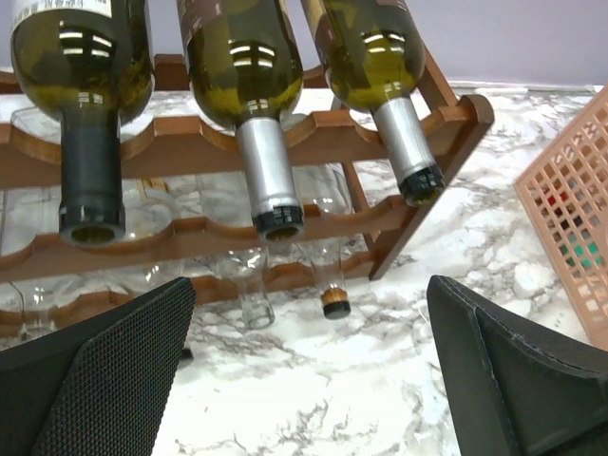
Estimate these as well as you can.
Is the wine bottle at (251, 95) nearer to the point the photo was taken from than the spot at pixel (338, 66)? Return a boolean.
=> true
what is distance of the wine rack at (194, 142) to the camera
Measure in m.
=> roughly 0.246 metres
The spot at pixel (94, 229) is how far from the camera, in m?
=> roughly 0.210 metres
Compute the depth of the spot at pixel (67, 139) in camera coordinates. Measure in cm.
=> roughly 21.9 centimetres
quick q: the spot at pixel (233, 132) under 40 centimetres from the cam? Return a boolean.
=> true
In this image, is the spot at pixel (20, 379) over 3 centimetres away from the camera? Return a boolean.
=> true
